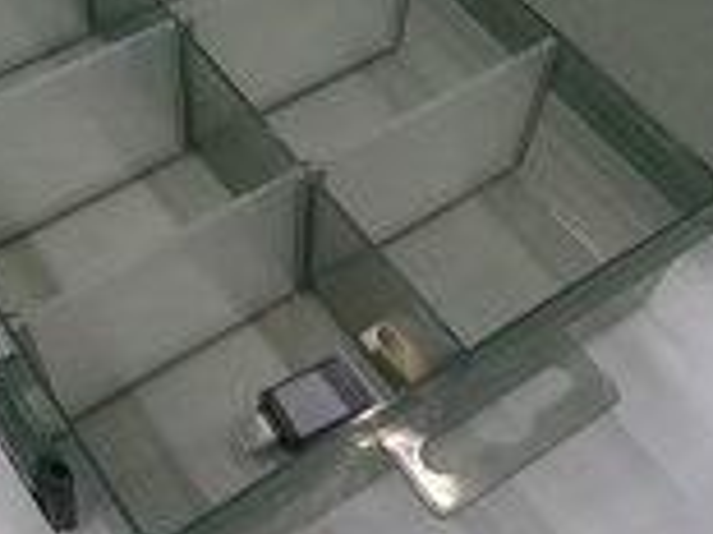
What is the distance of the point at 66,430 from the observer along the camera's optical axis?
0.533 feet

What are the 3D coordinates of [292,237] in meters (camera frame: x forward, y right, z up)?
(0.206, -0.014, 0.006)

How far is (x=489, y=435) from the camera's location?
185mm

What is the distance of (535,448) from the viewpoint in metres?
0.173

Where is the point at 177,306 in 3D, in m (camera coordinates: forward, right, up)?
(0.197, -0.036, -0.008)

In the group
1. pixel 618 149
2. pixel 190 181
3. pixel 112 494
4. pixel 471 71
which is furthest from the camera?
pixel 471 71

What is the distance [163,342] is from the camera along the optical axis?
205 millimetres

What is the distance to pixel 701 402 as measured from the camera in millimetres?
220

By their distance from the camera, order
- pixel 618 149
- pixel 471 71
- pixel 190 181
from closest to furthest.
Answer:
pixel 618 149
pixel 190 181
pixel 471 71

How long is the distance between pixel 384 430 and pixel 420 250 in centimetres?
7.5

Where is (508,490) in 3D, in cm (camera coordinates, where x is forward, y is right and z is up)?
(20.5, 3.1, -4.6)

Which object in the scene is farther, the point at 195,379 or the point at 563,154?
the point at 563,154

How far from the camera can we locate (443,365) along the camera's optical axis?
171 millimetres

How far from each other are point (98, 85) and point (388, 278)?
0.250 ft

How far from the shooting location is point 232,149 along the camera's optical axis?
222 millimetres

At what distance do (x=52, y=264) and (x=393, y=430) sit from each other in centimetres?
9.9

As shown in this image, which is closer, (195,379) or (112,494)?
(112,494)

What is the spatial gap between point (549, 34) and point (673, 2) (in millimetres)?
83

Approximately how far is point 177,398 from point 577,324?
0.293 feet

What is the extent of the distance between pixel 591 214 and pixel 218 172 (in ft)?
0.291

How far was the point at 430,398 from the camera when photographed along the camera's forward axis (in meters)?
0.170

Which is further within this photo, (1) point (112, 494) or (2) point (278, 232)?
(2) point (278, 232)

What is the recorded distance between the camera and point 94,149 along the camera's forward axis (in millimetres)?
224
